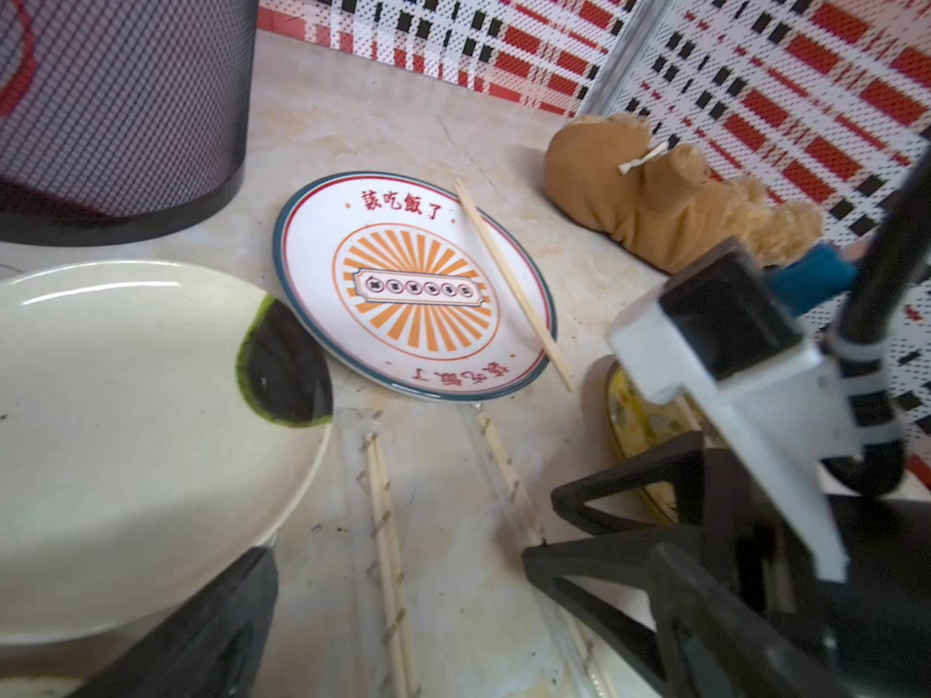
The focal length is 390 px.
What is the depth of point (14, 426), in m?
0.147
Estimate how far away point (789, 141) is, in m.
0.557
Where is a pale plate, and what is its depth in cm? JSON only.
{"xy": [113, 398], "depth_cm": 16.7}
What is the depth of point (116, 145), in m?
0.186
